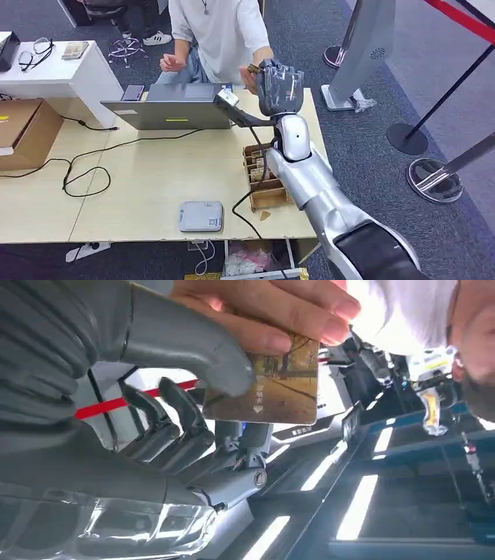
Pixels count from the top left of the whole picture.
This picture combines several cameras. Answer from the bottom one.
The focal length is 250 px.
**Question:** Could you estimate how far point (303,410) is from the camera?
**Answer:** ~0.119 meters

